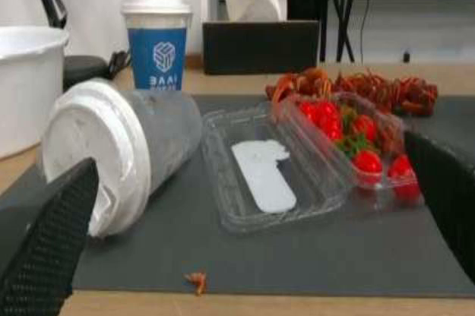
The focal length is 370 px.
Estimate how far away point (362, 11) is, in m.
2.62
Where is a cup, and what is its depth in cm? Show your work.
Position in the image: (156, 17)
Edge pixels: (129, 39), (185, 41)
Span in pixels = sqrt((185 - 129)^2 + (41 - 39)^2) = 56 px
Real span: about 6.9 cm
Depth = focal length * real span / span in pixels = 370 * 6.9 / 56 = 45.6 cm
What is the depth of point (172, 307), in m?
0.23
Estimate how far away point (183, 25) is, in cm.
45.6
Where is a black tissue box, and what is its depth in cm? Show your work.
Position in the image: (236, 47)
Edge pixels: (203, 48), (317, 47)
Span in pixels = sqrt((317 - 203)^2 + (48 - 47)^2) = 114 px
Real span: about 22.3 cm
Depth = focal length * real span / span in pixels = 370 * 22.3 / 114 = 72.4 cm
